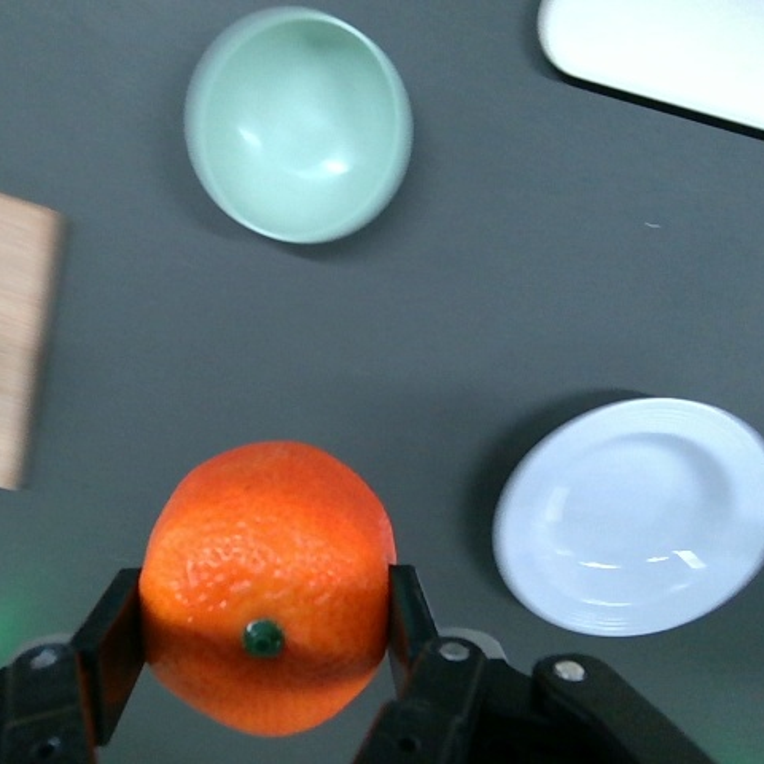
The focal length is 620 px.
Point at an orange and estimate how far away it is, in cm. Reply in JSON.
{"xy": [268, 557], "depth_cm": 13.7}
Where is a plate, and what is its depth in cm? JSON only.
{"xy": [640, 516], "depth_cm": 51.6}
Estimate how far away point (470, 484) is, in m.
0.521
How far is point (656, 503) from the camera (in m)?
0.511
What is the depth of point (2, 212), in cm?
44.8
